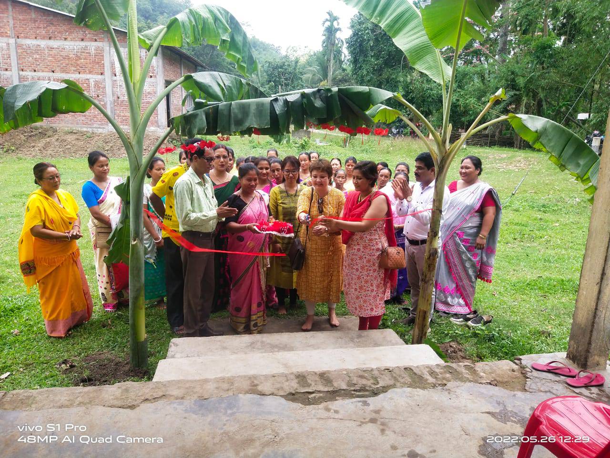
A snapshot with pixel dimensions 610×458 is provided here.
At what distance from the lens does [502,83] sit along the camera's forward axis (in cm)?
1766

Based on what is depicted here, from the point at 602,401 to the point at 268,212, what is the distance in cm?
312

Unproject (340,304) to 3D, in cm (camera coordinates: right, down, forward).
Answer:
(44, 95, 527)

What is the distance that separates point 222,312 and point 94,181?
2.06 meters

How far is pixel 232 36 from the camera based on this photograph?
4.73m

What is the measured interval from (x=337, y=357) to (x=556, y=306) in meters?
3.55

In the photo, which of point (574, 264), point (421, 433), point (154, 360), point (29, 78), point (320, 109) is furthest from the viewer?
point (29, 78)

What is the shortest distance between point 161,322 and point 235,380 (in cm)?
239

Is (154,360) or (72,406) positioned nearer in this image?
(72,406)

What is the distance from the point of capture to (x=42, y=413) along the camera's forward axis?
2287 mm

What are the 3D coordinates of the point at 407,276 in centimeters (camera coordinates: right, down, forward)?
(122, 57, 499)

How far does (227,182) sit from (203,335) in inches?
65.1

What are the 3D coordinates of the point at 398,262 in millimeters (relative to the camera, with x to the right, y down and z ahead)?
(848, 300, 3791)

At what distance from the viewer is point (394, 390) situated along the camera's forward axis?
8.61 ft

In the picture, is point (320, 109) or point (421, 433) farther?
point (320, 109)

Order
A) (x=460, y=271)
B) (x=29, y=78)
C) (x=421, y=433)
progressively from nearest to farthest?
(x=421, y=433)
(x=460, y=271)
(x=29, y=78)

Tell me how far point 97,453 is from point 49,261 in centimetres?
283

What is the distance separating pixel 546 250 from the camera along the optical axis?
7.54 metres

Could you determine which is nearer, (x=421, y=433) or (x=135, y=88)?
(x=421, y=433)

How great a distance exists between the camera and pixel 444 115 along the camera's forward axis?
3.57 metres

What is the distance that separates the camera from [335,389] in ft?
8.57

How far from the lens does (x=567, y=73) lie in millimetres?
12898

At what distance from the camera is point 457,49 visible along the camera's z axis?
335 cm
